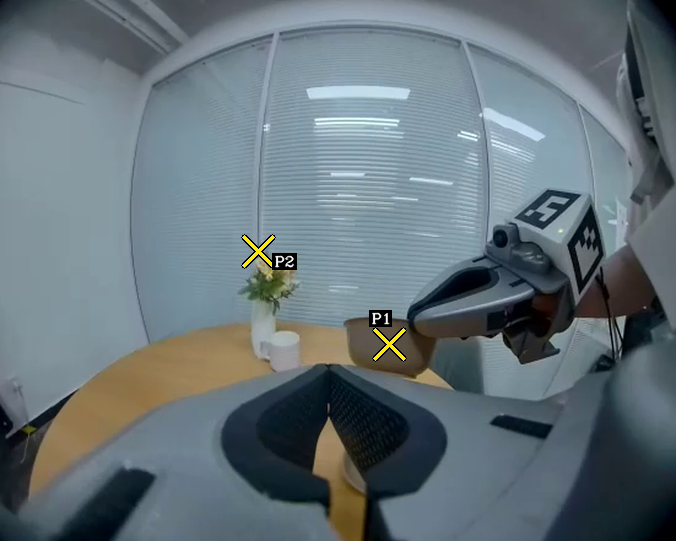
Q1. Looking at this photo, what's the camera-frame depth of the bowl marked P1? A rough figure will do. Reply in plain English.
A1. 152 mm from the camera.

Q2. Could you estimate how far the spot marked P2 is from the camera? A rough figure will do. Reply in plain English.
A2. Approximately 849 mm.

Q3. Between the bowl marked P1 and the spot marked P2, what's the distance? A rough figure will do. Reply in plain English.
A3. That's roughly 835 mm.

